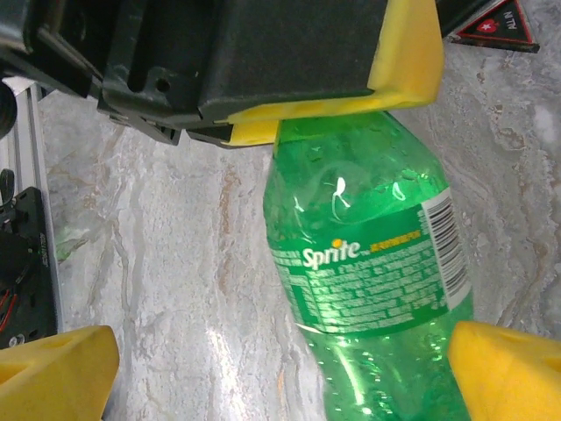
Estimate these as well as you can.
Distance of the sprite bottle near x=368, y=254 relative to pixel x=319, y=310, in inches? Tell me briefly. The distance from pixel x=319, y=310 to the sprite bottle near x=368, y=254 is 0.8 in.
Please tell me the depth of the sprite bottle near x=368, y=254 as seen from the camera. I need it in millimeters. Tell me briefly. From the viewpoint of this photo, the sprite bottle near x=368, y=254 is 87 mm away.
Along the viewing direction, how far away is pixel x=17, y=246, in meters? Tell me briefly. The estimated depth of pixel x=17, y=246 from the camera is 0.353 m.
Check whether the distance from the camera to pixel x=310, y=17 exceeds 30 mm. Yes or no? yes
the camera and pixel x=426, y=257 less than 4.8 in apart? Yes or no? yes
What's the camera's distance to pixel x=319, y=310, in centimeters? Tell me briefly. In camera coordinates, pixel x=319, y=310 has a depth of 9.4 cm.
